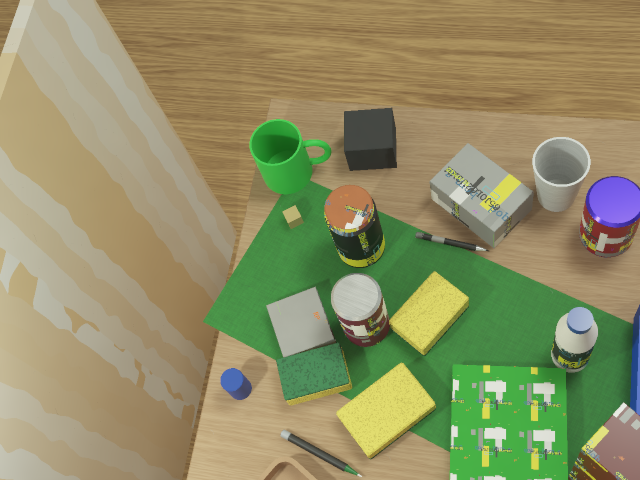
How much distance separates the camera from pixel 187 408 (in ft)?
6.140

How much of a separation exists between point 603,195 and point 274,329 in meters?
0.478

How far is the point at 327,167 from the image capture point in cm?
141.7

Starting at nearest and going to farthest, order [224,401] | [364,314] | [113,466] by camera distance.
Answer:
1. [364,314]
2. [224,401]
3. [113,466]

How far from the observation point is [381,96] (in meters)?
2.160

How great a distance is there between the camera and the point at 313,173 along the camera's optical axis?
4.648 ft

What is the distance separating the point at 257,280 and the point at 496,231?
1.154 feet

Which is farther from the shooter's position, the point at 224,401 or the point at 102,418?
the point at 102,418

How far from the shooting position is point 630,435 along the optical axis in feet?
3.261

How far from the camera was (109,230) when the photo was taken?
1448 mm

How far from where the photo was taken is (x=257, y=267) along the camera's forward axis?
136.8cm

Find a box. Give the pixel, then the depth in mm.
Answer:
[370, 139], 1351 mm

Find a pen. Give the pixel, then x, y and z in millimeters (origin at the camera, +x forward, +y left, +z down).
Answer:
[318,452], at (1235, 2, 282)

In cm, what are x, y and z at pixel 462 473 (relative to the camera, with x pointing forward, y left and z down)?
(118.7, -18.2, 29.8)

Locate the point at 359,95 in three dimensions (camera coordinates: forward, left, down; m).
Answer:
(2.171, -0.092, -0.338)

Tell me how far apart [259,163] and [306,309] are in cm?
22.1

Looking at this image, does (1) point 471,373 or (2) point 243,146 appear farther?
(2) point 243,146

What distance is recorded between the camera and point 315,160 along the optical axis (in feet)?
4.571

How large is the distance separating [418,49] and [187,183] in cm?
73.7
